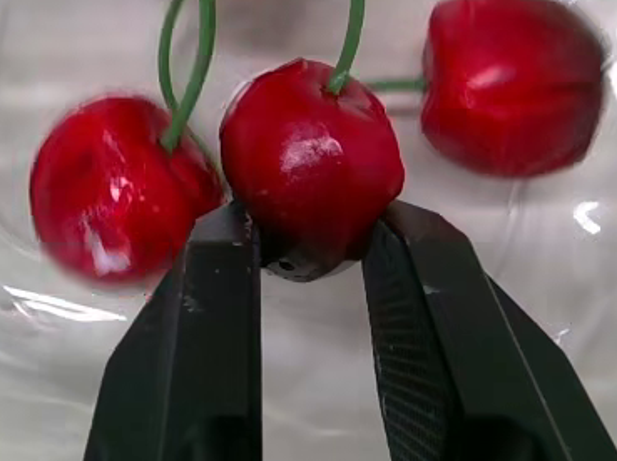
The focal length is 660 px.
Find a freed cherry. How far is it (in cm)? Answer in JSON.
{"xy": [116, 202], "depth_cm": 9.4}
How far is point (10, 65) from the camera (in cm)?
12.3
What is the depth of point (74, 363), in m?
0.128
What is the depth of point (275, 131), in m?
0.089
